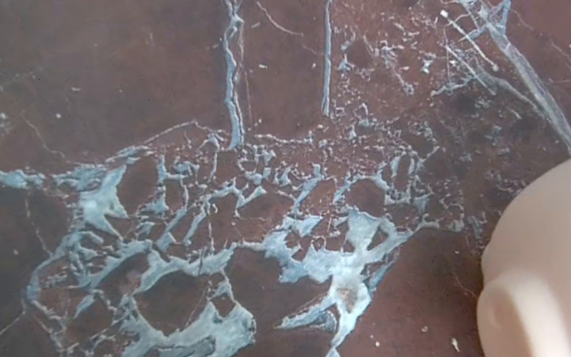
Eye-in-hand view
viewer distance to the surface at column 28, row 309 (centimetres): 16.6
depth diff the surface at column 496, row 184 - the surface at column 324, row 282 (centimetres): 2.8
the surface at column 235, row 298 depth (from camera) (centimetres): 17.9
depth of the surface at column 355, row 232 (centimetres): 19.7
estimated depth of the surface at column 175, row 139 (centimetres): 19.8
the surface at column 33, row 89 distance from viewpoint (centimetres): 19.5
